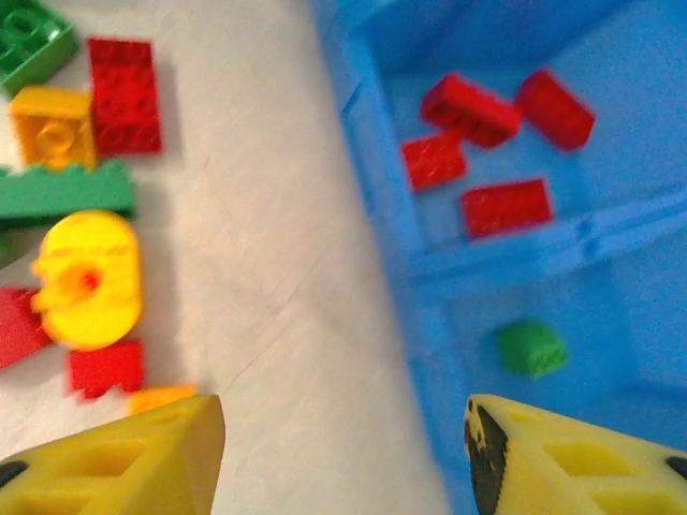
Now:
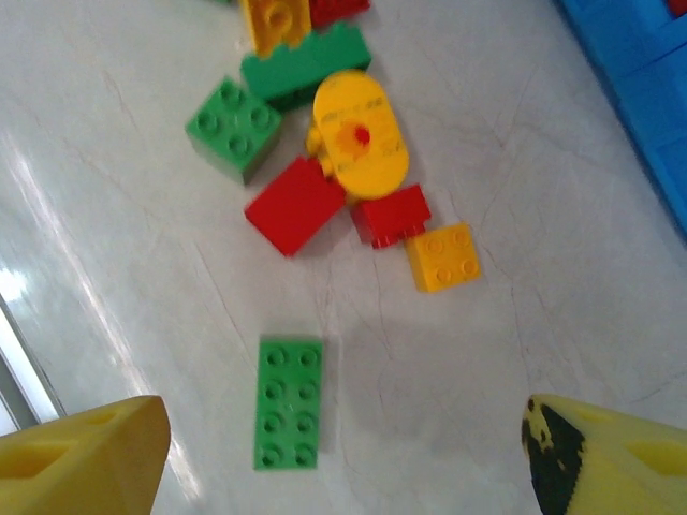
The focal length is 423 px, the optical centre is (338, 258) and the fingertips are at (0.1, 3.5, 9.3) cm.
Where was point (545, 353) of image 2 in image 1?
out of view
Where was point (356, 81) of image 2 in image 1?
[106, 224]
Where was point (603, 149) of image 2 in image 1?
[379, 337]
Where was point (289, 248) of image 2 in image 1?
out of view
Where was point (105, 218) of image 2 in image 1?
out of view
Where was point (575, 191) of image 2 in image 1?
[339, 373]
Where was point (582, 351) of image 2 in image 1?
out of view
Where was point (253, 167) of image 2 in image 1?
out of view
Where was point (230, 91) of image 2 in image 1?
out of view
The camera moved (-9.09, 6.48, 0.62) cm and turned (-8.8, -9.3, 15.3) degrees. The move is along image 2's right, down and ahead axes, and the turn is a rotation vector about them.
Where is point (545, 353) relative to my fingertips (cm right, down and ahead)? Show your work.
Same point in image 1: out of view, so can't triangulate
Depth ≈ 25.4 cm
Right of the camera ≈ 12.6 cm
Down from the camera ≈ 5.7 cm
Offset = (right, down, depth) - fingertips = (12.6, 5.7, 25.4) - (0.1, 3.5, 9.3) = (12.5, 2.2, 16.1) cm
Is that point where the fingertips would close? no
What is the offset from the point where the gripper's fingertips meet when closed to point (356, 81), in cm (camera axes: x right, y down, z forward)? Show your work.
Same point in image 1: (106, 224)
Lens distortion: small
Corrected for the turn = (106, 224) rotated by (8.8, 9.3, -15.3) degrees = (177, 214)
Shift in x = 177 - 356 = -179 px
Pixels from centre = 177 - 338 = -161 px
Depth = (focal length × move right - pixels from centre × move ahead) / shift = (423 × (-9.09) - (-161) × 0.62) / (-179) = (-3845.07 - (-99.82)) / (-179) = -3745.25 / (-179) = 20.9 cm
Right of the camera ≈ 0.9 cm
Down from the camera ≈ -8.9 cm
Offset = (right, down, depth) - fingertips = (0.9, -8.9, 20.9) - (0.1, 3.5, 9.3) = (0.8, -12.4, 11.6) cm
Is that point where the fingertips would close? no
